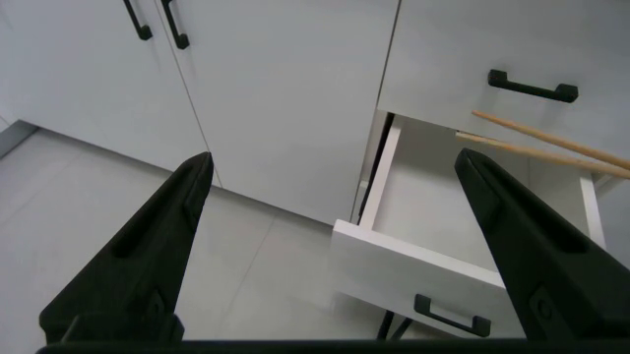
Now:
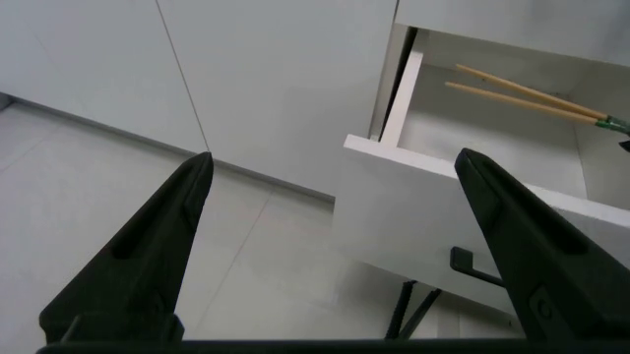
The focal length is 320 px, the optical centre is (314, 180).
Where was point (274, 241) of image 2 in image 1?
[278, 261]
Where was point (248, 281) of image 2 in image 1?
[256, 298]
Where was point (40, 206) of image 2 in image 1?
[70, 229]
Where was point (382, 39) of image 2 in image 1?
[367, 119]
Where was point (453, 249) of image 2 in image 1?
[416, 296]
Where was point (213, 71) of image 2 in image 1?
[227, 127]
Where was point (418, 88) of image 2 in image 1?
[402, 139]
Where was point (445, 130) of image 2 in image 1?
[422, 180]
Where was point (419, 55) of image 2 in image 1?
[398, 131]
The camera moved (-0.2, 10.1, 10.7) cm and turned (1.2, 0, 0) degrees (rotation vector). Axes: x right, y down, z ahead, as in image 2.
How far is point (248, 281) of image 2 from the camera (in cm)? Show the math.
In image 1: (256, 298)
Lens distortion: small
With the camera's turn undone = (256, 298) rotated by (-1.2, 0, 0) degrees = (256, 306)
Shift in y = 306 - 281 = 25 px
Pixels from centre = 306 - 180 = 126 px
Depth = (focal length × move down - pixels from centre × move ahead) / shift = (320 × 10.1 - 126 × 10.7) / 25 = (3232 - 1348.2) / 25 = 1883.8 / 25 = 75.4 cm
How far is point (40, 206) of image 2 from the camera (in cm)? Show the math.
In image 1: (70, 229)
Lens distortion: small
With the camera's turn undone = (70, 229) rotated by (-1.2, 0, 0) degrees = (69, 236)
Shift in y = 236 - 206 = 30 px
Pixels from centre = 236 - 180 = 56 px
Depth = (focal length × move down - pixels from centre × move ahead) / shift = (320 × 10.1 - 56 × 10.7) / 30 = (3232 - 599.2) / 30 = 2632.8 / 30 = 87.8 cm
